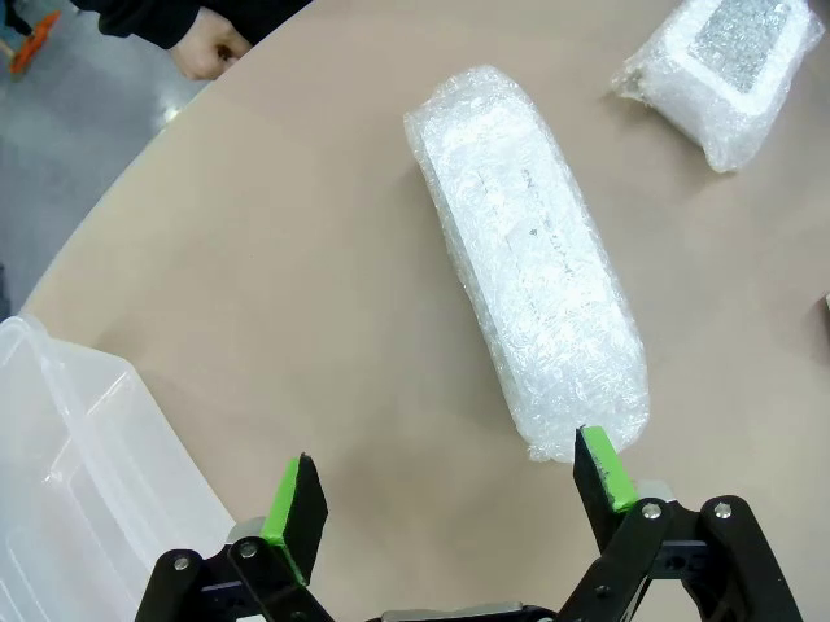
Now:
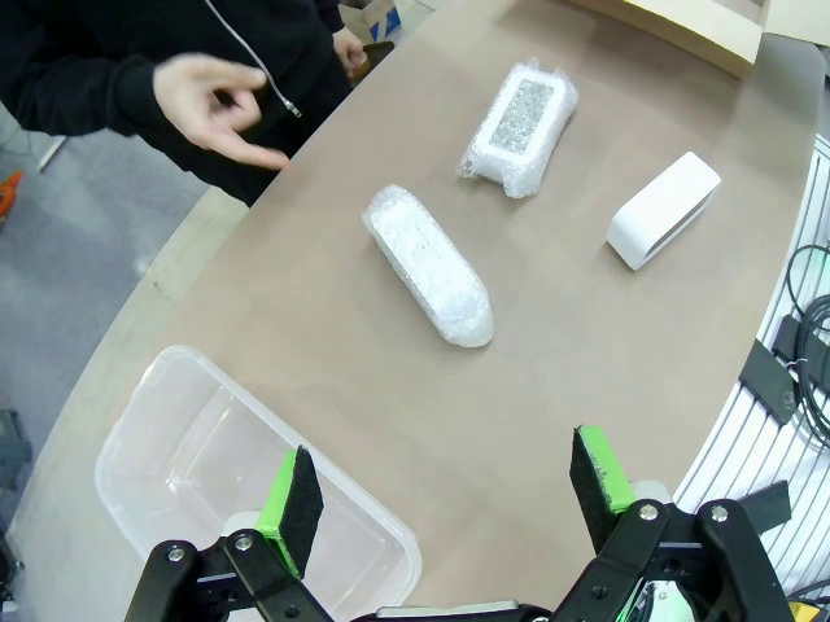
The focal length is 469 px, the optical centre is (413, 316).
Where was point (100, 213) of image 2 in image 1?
[127, 61]
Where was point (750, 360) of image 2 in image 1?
out of view
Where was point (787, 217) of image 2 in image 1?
out of view
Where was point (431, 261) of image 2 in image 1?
[545, 273]
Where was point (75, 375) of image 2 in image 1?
[68, 235]
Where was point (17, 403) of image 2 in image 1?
[7, 256]
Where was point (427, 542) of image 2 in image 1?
out of view
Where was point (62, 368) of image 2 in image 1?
[56, 225]
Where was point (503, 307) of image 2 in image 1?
hidden
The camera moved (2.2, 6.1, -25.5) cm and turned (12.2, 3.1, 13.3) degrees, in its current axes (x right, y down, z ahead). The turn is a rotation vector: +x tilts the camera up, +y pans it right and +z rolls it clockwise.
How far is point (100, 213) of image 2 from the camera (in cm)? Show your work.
Match in image 1: (127, 61)
Lens distortion: too large to triangulate
Depth by eye ≈ 187.2 cm
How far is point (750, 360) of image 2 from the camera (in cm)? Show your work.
Match in image 1: out of view, so can't triangulate
Depth by eye ≈ 52.3 cm
